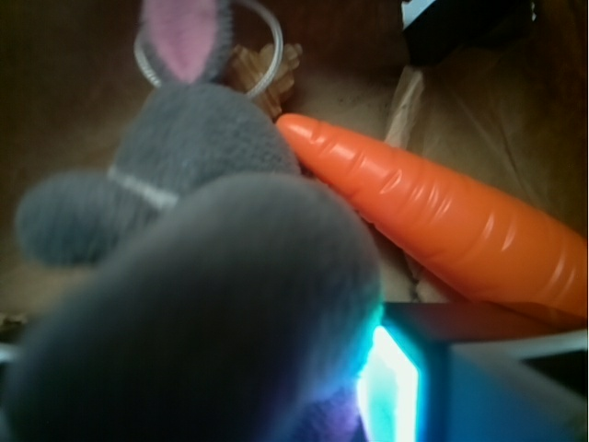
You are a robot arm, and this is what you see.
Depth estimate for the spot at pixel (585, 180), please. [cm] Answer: 9 centimetres
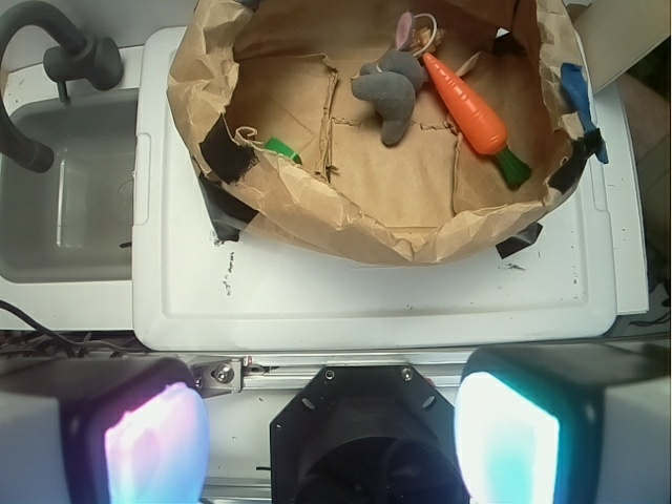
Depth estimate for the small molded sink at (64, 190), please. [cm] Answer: 33 centimetres
